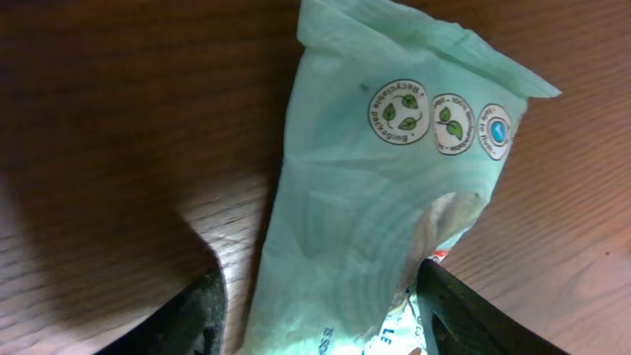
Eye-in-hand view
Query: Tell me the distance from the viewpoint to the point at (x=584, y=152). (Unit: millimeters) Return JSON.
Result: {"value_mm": 162}
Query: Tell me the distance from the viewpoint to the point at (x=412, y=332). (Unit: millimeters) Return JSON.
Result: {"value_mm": 100}
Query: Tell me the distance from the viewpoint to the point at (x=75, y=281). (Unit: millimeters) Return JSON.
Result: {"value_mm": 79}
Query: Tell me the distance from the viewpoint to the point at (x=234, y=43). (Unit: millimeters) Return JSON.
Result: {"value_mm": 79}
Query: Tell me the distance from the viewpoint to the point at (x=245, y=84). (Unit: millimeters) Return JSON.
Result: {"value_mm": 83}
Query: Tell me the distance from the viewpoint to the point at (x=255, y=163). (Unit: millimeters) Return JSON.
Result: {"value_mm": 90}
